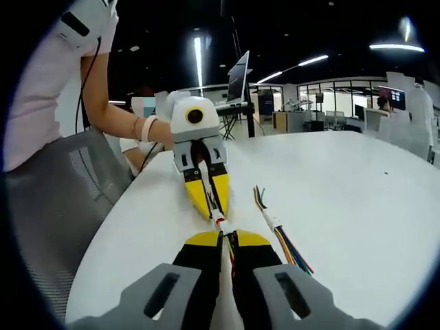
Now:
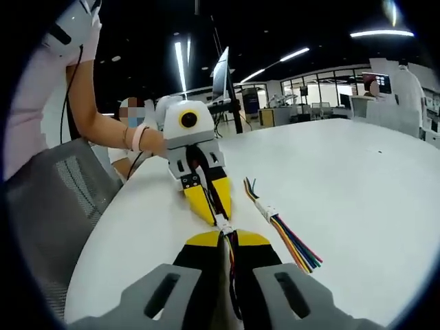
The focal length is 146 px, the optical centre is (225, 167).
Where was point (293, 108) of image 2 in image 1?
[308, 114]
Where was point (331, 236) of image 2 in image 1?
[326, 252]
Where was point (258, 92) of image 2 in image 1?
[274, 94]
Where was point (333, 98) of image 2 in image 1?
[348, 108]
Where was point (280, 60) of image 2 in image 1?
[299, 64]
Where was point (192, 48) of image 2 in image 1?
[210, 45]
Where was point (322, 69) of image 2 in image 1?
[339, 78]
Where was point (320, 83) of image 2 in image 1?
[336, 91]
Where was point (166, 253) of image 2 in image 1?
[174, 250]
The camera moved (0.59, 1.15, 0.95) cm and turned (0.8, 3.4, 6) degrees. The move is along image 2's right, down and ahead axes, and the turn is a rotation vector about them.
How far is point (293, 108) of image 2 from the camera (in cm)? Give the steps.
Same point in image 1: (308, 114)
Lens distortion: too large to triangulate
Depth ≈ 435.3 cm
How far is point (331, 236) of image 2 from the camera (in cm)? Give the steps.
Same point in image 1: (326, 252)
Lens distortion: too large to triangulate
Depth ≈ 9.2 cm
